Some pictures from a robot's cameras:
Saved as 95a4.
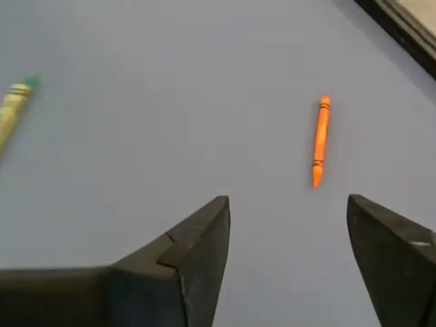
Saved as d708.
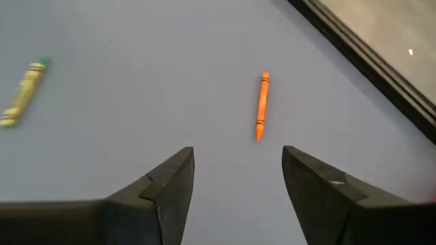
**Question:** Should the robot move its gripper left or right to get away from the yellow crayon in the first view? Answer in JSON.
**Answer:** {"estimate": "right"}

